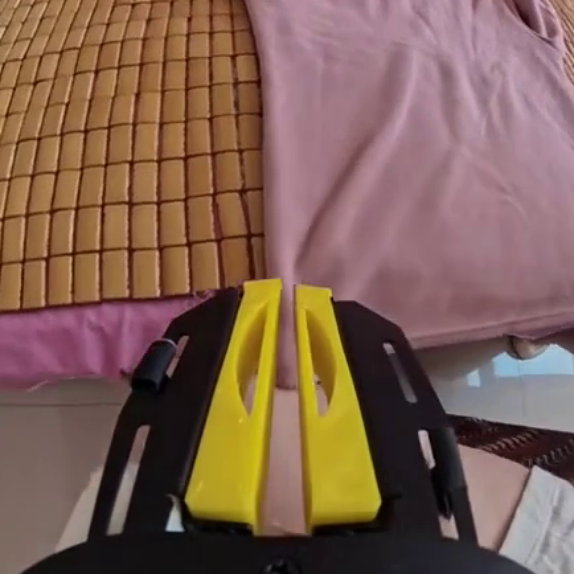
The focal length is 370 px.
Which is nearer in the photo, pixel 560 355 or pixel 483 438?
pixel 483 438

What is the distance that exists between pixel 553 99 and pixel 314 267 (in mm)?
451

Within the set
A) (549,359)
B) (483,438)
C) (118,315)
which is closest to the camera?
(118,315)

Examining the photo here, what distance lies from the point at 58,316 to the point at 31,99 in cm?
23.6

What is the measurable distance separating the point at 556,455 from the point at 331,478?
0.480 metres

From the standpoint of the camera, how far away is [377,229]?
30.7cm

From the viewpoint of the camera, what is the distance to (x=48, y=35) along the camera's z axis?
325 millimetres

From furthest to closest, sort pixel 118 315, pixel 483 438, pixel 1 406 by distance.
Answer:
pixel 1 406 > pixel 483 438 > pixel 118 315

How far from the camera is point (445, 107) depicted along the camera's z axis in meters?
0.354

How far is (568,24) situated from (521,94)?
1.371 feet

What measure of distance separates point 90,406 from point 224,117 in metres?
0.671

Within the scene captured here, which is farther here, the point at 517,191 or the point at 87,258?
the point at 517,191

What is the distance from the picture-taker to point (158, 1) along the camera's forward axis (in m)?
0.359

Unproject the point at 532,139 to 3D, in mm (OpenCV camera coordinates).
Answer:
(299, -180, 376)

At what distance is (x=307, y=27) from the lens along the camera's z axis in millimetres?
355

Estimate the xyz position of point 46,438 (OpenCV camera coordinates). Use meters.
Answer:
(-0.520, 0.327, 0.675)

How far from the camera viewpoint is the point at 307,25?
355 millimetres

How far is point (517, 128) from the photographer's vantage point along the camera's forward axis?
0.375 m

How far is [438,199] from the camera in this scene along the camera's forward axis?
324mm

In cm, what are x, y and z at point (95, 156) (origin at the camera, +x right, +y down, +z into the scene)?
(-17.1, -11.5, 29.7)

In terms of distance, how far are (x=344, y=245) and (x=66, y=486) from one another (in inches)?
30.85

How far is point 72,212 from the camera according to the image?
0.282 m

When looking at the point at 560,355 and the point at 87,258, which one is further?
the point at 560,355
